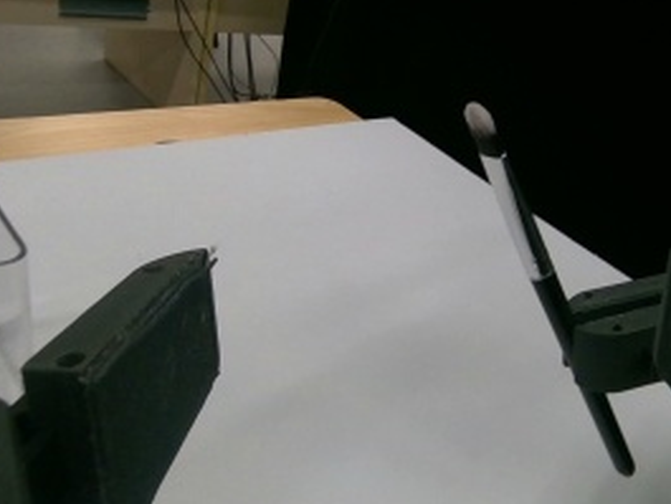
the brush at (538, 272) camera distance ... 14.8 centimeters.
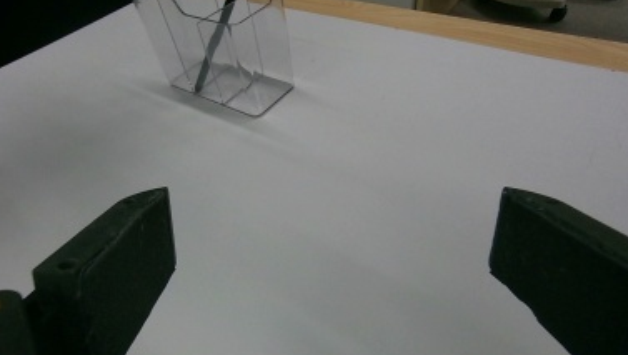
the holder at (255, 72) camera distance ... 29.7 centimeters.
